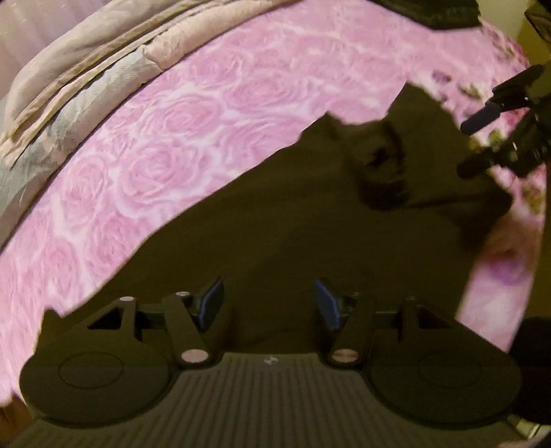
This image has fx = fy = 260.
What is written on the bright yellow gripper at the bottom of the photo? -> The gripper is black, not yellow, and no writing is visible on it.
Point (276,10) and point (413,238): which one is nearer to the camera? -> Point (413,238), it seems.
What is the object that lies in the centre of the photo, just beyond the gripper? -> A dark garment.
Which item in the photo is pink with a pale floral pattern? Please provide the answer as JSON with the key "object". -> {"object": "floral bedding"}
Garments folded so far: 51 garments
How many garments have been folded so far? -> So far, 51 garments have been folded.
